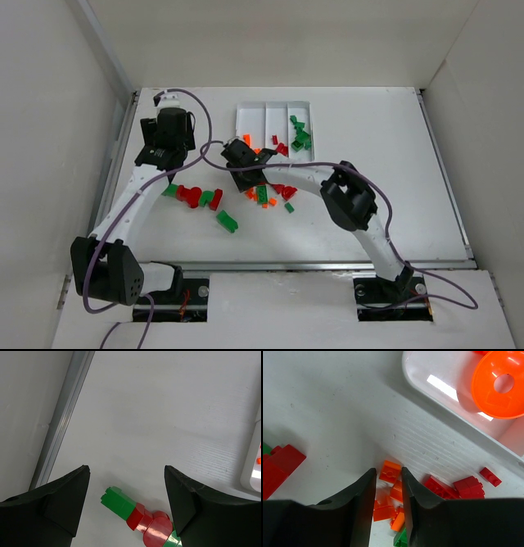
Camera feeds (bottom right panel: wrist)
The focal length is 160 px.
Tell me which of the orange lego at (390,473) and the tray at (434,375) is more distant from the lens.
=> the orange lego
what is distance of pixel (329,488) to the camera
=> approximately 16.0 cm
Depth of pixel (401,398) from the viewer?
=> approximately 13.0 cm
